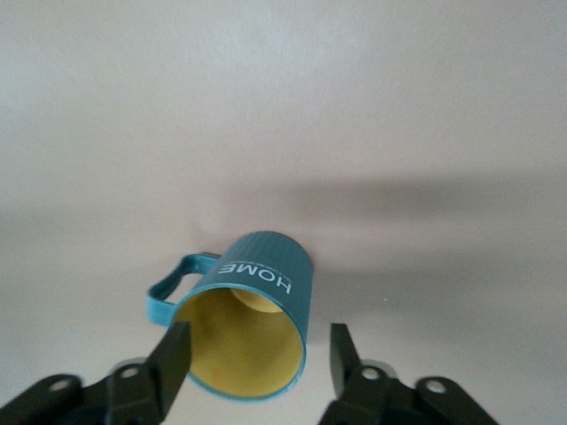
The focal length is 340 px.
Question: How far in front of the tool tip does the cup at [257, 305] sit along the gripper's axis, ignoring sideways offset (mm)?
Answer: 119 mm

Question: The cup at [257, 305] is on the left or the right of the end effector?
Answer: left

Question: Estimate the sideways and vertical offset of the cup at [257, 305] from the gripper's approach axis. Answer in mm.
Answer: 12 mm to the left, 31 mm down

